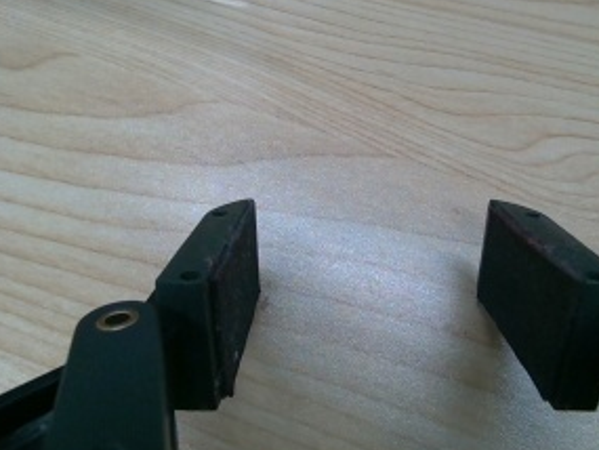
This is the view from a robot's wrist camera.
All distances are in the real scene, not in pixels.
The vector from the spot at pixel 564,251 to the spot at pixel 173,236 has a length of 3.4 inches.
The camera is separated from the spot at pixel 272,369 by 3.9 inches.
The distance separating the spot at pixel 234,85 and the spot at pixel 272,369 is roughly 3.4 inches.
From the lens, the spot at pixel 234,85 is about 5.5 inches away.
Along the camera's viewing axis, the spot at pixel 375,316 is 4.1 inches out.
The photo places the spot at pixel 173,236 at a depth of 4.6 inches.
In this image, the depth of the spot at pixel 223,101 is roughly 5.4 inches.
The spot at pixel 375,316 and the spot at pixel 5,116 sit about 4.8 inches from each other.
